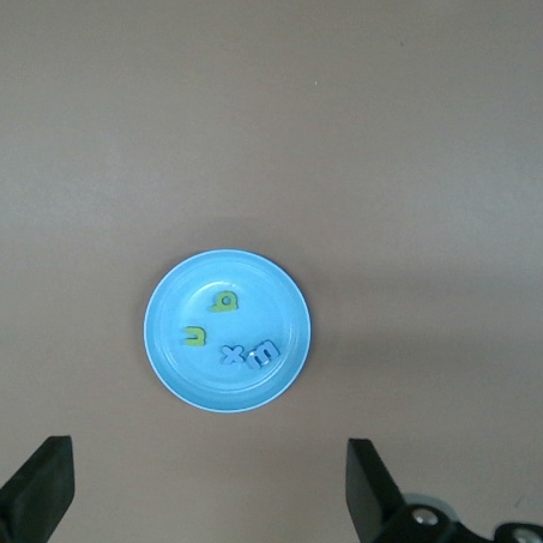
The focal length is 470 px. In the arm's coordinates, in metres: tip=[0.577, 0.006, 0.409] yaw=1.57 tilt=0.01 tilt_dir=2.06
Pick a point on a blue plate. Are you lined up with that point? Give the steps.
Blue plate: pixel (228, 314)
Where the gripper would land: (227, 312)
Offset right in the picture ≈ 0.001 m
Offset up in the picture ≈ -0.003 m
Picture right, in the arm's axes = (cos(yaw), sin(yaw)) = (cos(1.57), sin(1.57)) = (0.001, 1.000)
Picture up, in the arm's axes = (-sin(yaw), cos(yaw)) = (-1.000, 0.001)
Move = offset right · picture right + offset up · picture up = 0.001 · (0.001, 1.000) + (-0.003) · (-1.000, 0.001) = (0.003, 0.001) m
New position = tip + move = (0.577, 0.006) + (0.003, 0.001) = (0.580, 0.007) m
Length of the move = √(0.003² + 0.001²) = 0.003 m
Lined up (within 0.02 m)? 0.003 < 0.02, so yes
